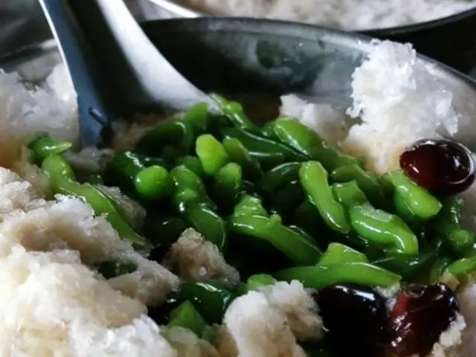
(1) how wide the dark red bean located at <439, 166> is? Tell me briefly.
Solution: Best guess: 1.1cm.
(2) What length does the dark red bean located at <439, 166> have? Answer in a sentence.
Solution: I'd say 1.5cm.
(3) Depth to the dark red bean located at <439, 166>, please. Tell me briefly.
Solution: Roughly 21.8cm.
